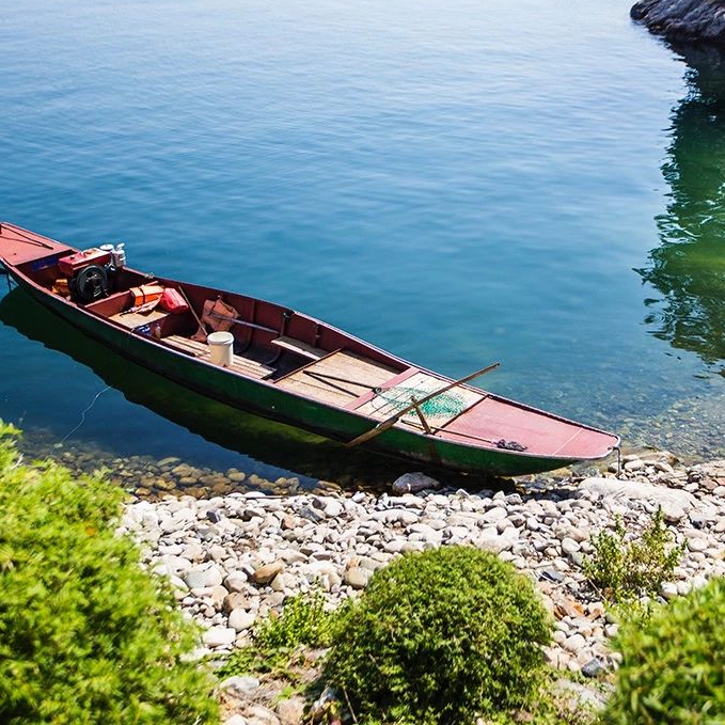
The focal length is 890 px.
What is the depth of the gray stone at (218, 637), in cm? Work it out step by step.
Edges: (201, 637), (236, 637)
Real span ≈ 34.0 cm
Span in pixels = 236 − 201 = 35 px
Distance from the camera = focal length × real span / span in pixels = 890 × 34.0 / 35 = 864.6 cm
